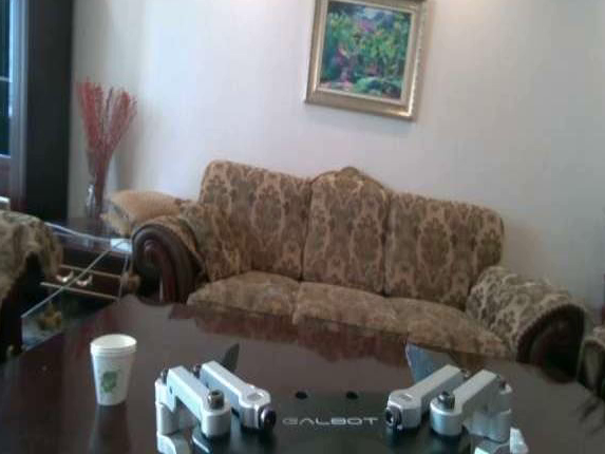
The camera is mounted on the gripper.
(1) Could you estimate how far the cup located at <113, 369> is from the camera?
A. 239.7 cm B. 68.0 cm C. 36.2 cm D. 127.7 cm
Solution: B. 68.0 cm
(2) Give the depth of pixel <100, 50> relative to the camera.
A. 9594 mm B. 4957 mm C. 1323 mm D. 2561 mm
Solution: D. 2561 mm
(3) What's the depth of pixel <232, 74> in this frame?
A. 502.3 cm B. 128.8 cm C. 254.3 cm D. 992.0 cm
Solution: C. 254.3 cm
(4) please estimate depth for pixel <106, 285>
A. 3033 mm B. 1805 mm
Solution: B. 1805 mm
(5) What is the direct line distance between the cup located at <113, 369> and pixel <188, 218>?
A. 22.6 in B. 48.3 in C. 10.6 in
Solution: B. 48.3 in
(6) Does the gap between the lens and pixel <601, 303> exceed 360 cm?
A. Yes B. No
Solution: B. No
